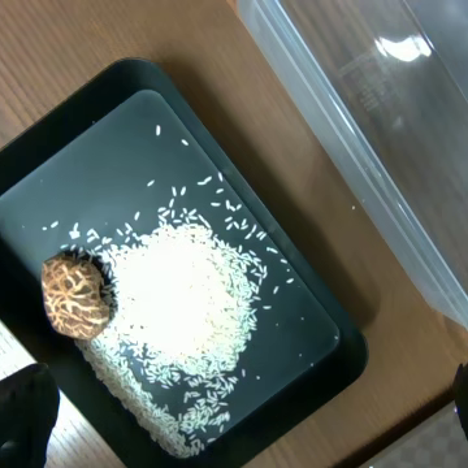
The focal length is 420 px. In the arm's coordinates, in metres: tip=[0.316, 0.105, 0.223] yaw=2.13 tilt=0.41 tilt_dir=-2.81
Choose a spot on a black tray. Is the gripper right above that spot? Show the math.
Black tray: at (68, 177)
Spot straight below the gripper: (228, 262)
Error right in the image ≈ -0.118 m
Error up in the image ≈ 0.063 m
Image right, in the arm's axes = (cos(yaw), sin(yaw)) = (cos(2.13), sin(2.13)) = (-0.531, 0.848)
Image up, in the arm's axes = (-sin(yaw), cos(yaw)) = (-0.848, -0.531)
Move = error right × image right + error up × image up = -0.118 × (-0.531, 0.848) + 0.063 × (-0.848, -0.531) = (0.009, -0.134) m
New position = tip + move = (0.316, 0.105) + (0.009, -0.134) = (0.325, -0.029) m
Distance to move = √(0.009² + (-0.134)²) = 0.134 m
Lined up (within 0.02 m)? 0.134 ≥ 0.02, so no
